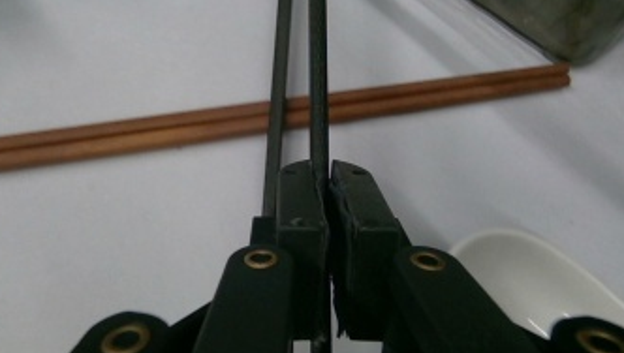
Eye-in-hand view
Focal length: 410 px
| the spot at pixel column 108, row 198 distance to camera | 0.149 metres |
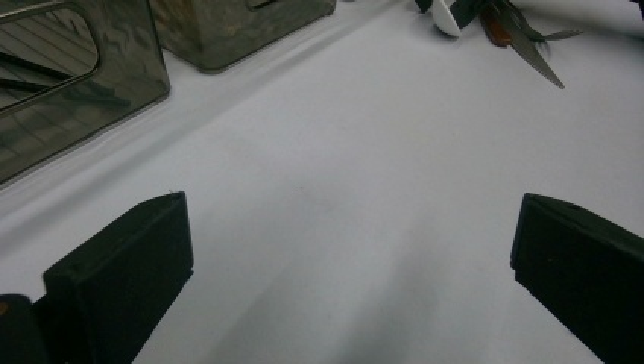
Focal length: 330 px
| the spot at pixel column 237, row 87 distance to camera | 0.208 metres |
